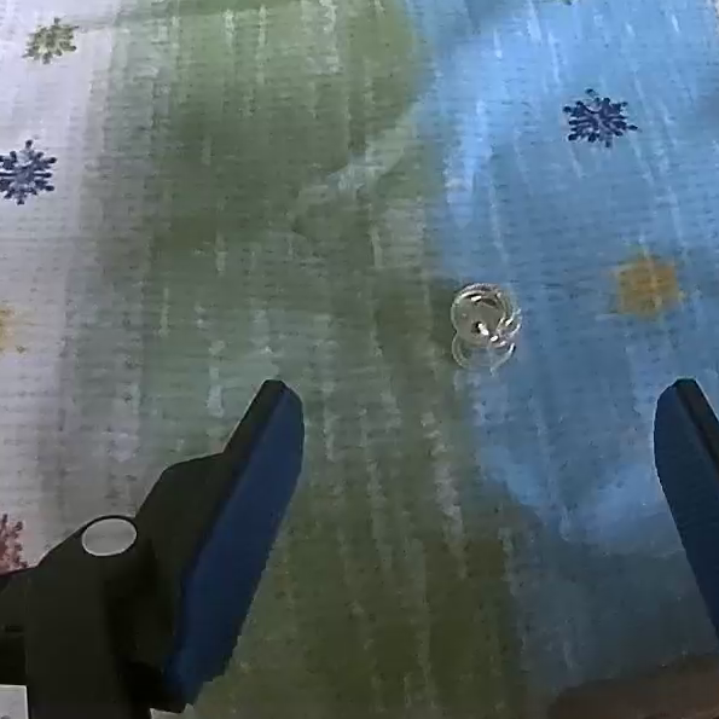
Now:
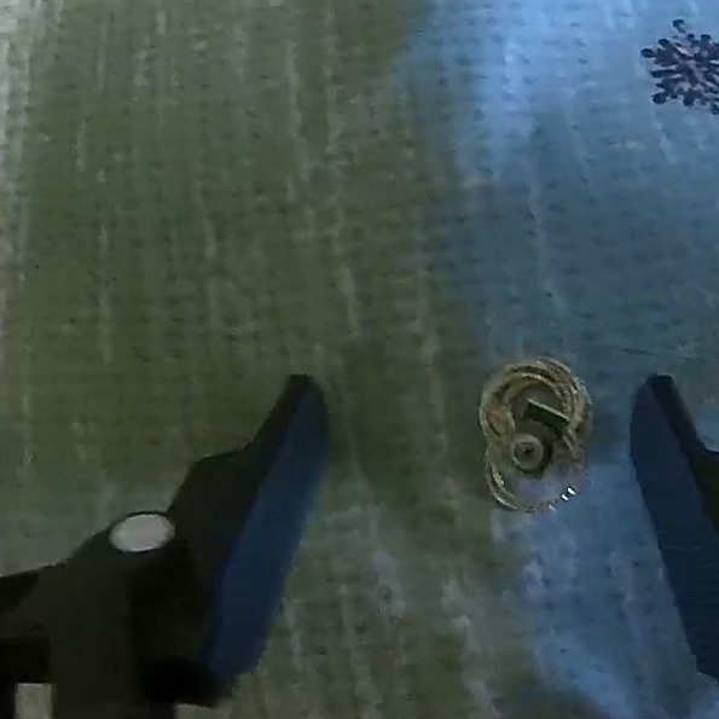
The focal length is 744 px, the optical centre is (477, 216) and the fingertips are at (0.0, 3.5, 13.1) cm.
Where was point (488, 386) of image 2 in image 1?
[458, 297]
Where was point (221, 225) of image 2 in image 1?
[298, 201]
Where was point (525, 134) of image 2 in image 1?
[487, 157]
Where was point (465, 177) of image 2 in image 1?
[449, 179]
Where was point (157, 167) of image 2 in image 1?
[258, 165]
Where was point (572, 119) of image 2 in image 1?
[517, 148]
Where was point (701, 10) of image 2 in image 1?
[607, 82]
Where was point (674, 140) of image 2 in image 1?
[581, 163]
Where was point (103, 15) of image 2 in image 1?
[219, 71]
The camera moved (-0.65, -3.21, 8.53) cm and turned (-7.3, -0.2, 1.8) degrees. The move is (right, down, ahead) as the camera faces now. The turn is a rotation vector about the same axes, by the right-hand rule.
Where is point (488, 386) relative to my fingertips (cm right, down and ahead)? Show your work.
In image 1: (458, 297)
Lens distortion: small
Without the rotation = (458, 297) rotated by (7.3, 0.2, -1.8) degrees = (462, 202)
Disparity in y = 202 - 386 = -184 px
Pixels from centre = 202 - 216 = -14 px
Depth = (focal length * move down - pixels from centre * move ahead) / disparity = (744 * (-3.21) - (-14) * 8.53) / (-184) = (-2388.24 - (-119.42)) / (-184) = -2268.82 / (-184) = 12.3 cm
Right of the camera = (x - centre x) * depth / focal length = (488 - 477) * 12.3 / 744 = 0.2 cm
Down from the camera = (y - centre y) * depth / focal length = (386 - 216) * 12.3 / 744 = 2.8 cm
Offset = (right, down, depth) - fingertips = (0.2, 2.8, 12.3) - (0.0, 3.5, 13.1) = (0.2, -0.7, -0.8) cm
Between the fingers? yes
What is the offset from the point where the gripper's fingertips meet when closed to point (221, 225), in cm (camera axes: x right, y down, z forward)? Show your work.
In image 1: (298, 201)
Lens distortion: small
Without the rotation = (298, 201) rotated by (7.3, 0.2, -1.8) degrees = (297, 111)
Disparity in y = 111 - 225 = -114 px
Pixels from centre = 111 - 216 = -105 px
Depth = (focal length * move down - pixels from centre * move ahead) / disparity = (744 * (-3.21) - (-105) * 8.53) / (-114) = (-2388.24 - (-895.65)) / (-114) = -1492.59 / (-114) = 13.1 cm
Right of the camera: about -4.7 cm
Down from the camera: about 0.2 cm
Offset = (right, down, depth) - fingertips = (-4.7, 0.2, 13.1) - (0.0, 3.5, 13.1) = (-4.7, -3.3, 0.0) cm
Between the fingers? no
